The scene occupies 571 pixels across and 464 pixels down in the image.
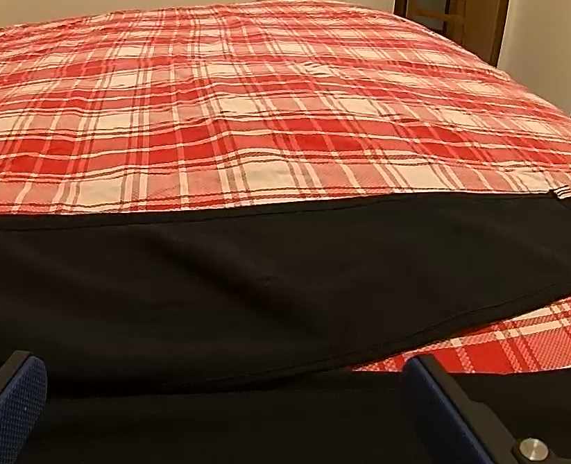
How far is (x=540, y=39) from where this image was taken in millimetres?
2192

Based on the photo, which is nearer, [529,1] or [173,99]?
[173,99]

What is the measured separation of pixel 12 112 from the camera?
50.4 centimetres

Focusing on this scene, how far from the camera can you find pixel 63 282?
11.04 inches

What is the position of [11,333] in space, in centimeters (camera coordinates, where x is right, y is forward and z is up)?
(-15.5, 20.4, -6.0)

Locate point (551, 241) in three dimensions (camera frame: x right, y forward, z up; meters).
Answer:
(0.271, 0.371, -0.009)

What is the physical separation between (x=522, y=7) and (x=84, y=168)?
9.771 feet

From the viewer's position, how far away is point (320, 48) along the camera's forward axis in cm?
81.5

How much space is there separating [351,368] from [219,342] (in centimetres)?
8.1

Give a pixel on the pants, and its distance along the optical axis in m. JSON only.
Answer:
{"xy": [217, 281], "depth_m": 0.295}

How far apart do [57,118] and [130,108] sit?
101mm

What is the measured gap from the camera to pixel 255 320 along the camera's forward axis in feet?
0.882

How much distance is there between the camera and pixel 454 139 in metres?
0.525

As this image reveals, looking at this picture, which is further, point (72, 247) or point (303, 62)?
point (303, 62)

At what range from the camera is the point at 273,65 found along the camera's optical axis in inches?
27.06

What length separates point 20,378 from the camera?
0.088 metres

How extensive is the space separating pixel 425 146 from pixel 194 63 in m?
0.419

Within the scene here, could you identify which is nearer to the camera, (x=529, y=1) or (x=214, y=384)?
(x=214, y=384)
